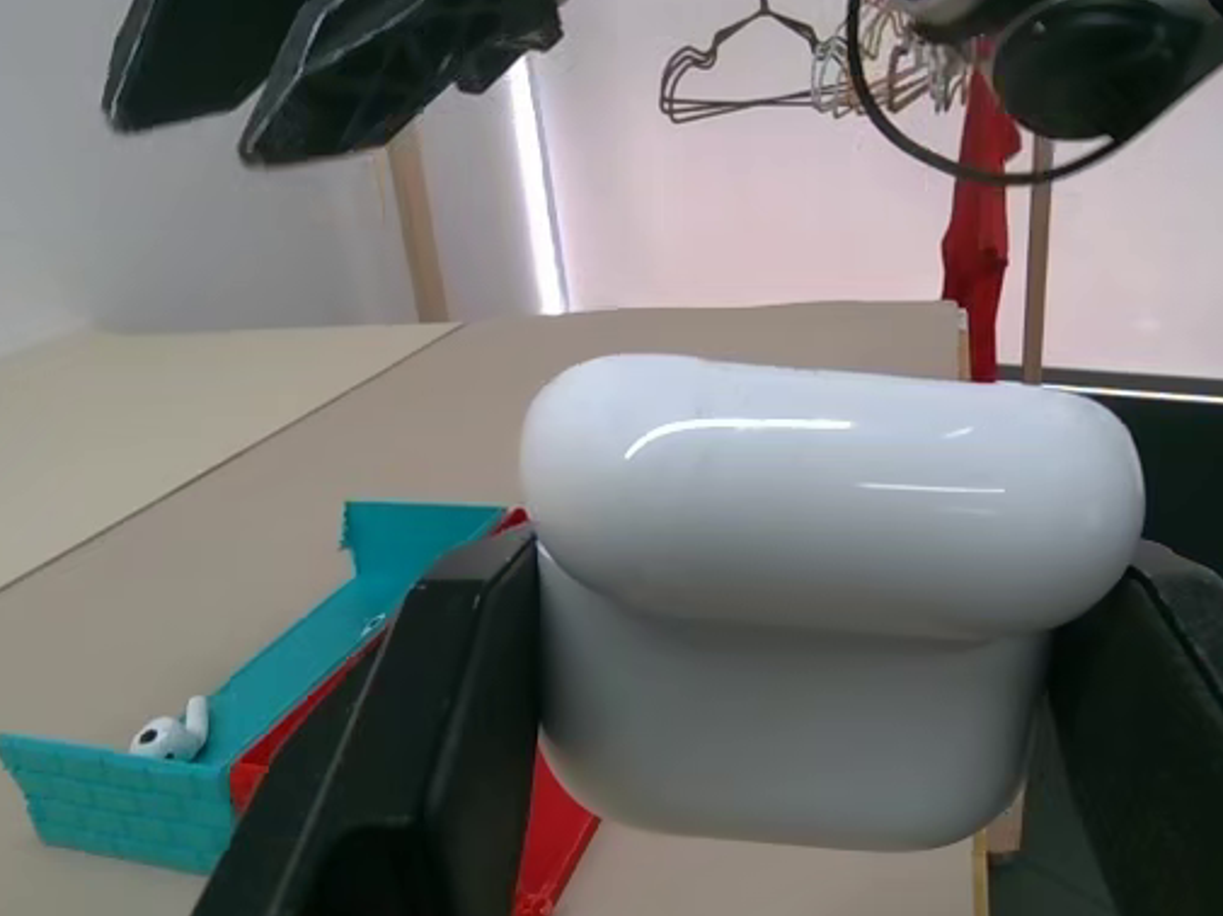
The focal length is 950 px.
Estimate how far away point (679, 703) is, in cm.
8.7
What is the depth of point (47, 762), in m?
0.230
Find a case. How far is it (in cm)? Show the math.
Position in the image: (831, 599)
Edge pixels: (541, 582), (1055, 629)
Size in pixels = √((1055 − 541)² + (629 − 582)²) = 516 px
Physical size ≈ 4.5 cm
Depth = focal length × physical size ÷ size in pixels = 950 × 4.5 ÷ 516 = 8.3 cm
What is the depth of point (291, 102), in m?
0.160
